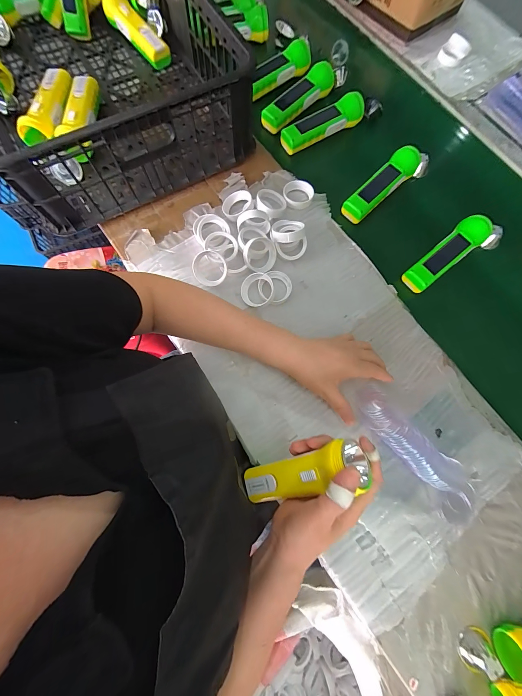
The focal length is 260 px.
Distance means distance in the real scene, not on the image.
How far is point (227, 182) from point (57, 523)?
0.505m

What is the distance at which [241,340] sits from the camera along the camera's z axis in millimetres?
341

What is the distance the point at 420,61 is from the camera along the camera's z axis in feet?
1.671

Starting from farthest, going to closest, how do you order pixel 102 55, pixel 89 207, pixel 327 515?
1. pixel 102 55
2. pixel 89 207
3. pixel 327 515

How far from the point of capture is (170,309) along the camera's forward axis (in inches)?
12.84

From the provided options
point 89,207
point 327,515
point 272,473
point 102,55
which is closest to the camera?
point 327,515

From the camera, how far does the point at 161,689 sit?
15.1cm

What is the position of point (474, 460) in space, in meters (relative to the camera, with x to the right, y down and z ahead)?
(0.297, 0.158, 0.367)

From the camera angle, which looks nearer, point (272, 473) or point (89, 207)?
point (272, 473)

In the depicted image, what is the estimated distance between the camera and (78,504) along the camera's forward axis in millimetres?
159

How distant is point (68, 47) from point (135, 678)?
0.838 m

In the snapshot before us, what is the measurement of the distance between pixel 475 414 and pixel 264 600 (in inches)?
14.46

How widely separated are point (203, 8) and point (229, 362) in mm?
507

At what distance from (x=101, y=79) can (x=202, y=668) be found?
2.614ft

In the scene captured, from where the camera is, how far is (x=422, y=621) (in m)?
0.326

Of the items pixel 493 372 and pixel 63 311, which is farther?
pixel 493 372

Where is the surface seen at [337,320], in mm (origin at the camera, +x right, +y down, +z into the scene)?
(121, -43, 415)

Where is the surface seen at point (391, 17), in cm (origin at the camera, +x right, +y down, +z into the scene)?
(24.3, -61.8, 49.1)

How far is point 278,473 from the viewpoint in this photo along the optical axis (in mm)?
312

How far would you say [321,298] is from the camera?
0.428 meters

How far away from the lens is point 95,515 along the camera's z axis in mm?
164

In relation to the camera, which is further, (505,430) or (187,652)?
(505,430)

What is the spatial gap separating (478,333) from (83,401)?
0.656 metres
